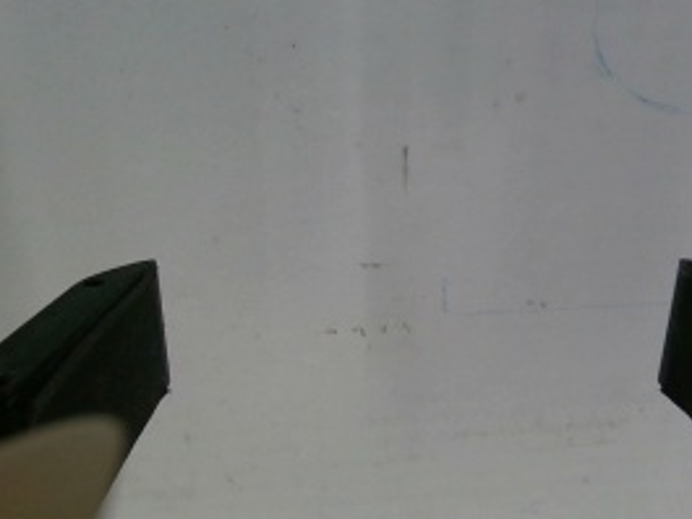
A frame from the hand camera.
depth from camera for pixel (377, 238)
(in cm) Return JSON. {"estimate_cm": 21}
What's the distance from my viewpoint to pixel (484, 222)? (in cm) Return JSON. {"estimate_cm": 21}
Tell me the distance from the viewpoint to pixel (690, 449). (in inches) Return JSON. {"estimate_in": 9}
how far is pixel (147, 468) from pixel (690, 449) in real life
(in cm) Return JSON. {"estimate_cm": 23}
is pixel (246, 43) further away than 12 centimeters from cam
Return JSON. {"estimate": true}
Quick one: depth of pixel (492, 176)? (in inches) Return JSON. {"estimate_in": 8}
